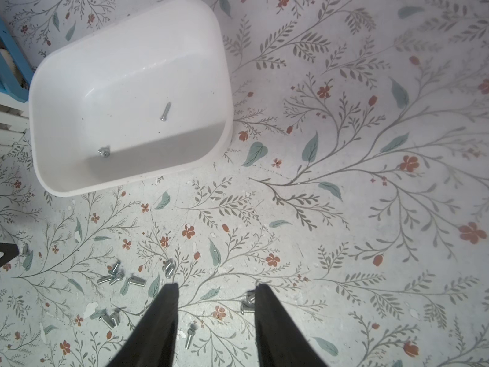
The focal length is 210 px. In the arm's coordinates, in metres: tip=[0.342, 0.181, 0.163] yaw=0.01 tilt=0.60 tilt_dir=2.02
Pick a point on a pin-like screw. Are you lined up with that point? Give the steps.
Pin-like screw: at (247, 309)
Going straight down, the gripper lands at: (252, 236)
Offset right in the picture ≈ -0.007 m
Offset up in the picture ≈ -0.078 m
Picture right, in the arm's axes = (cos(yaw), sin(yaw)) = (cos(0.01), sin(0.01)) = (1.000, 0.010)
Picture up, in the arm's axes = (-sin(yaw), cos(yaw)) = (-0.010, 1.000)
Move = offset right × picture right + offset up × picture up = -0.007 × (1.000, 0.010) + (-0.078) × (-0.010, 1.000) = (-0.006, -0.078) m
Goal = tip + move = (0.342, 0.181) + (-0.006, -0.078) = (0.336, 0.103) m
Length of the move = √((-0.006)² + (-0.078)²) = 0.078 m
Lined up (within 0.02 m)? 0.078 ≥ 0.02, so no
